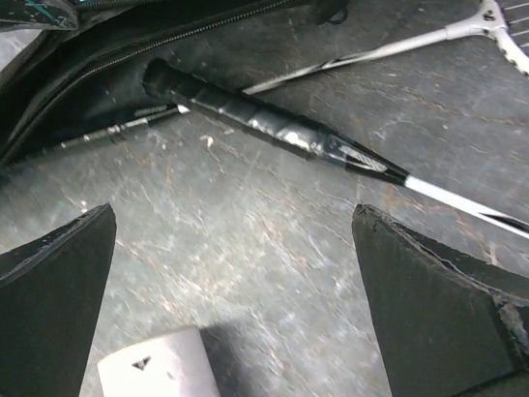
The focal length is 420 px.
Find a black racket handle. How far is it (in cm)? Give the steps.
Position in the image: (286, 130)
Edge pixels: (269, 142), (282, 108)
Size in pixels = sqrt((282 - 269)^2 + (142 - 108)^2) = 36 px
Physical size ≈ 2.3 cm
Depth = focal length * physical size / size in pixels = 420 * 2.3 / 36 = 26.8 cm
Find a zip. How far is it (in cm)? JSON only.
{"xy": [96, 4], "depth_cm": 21.8}
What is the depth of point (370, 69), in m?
0.29
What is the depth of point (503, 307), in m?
0.07
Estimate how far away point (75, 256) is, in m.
0.11
